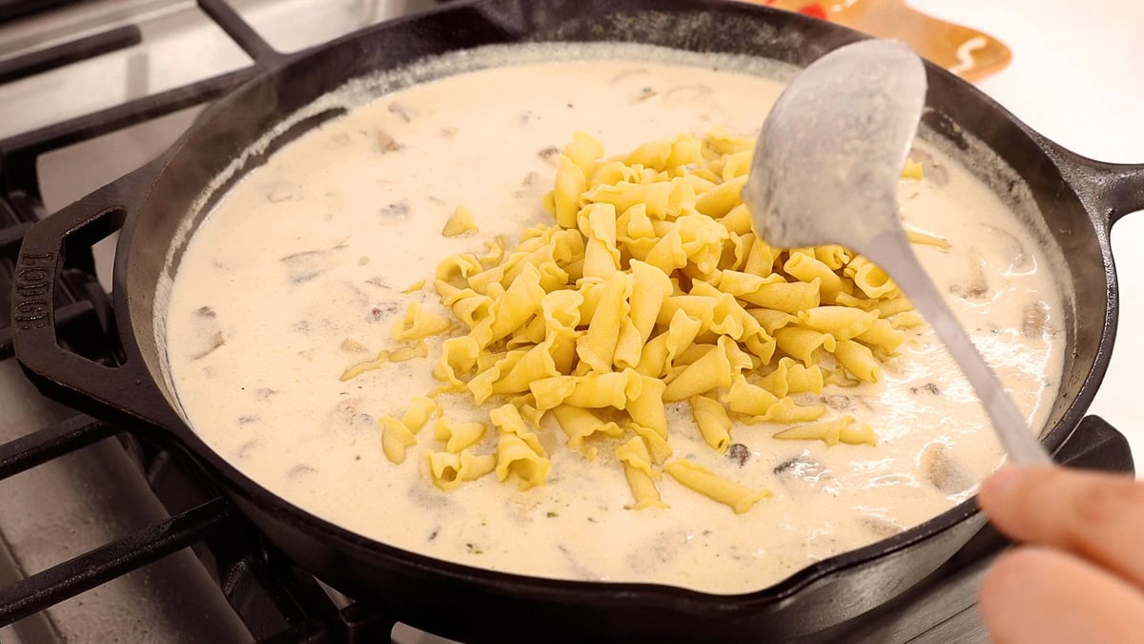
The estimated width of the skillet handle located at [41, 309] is 4.5 cm.
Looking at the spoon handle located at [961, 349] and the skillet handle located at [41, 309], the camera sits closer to the spoon handle.
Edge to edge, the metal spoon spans 5.8 cm.
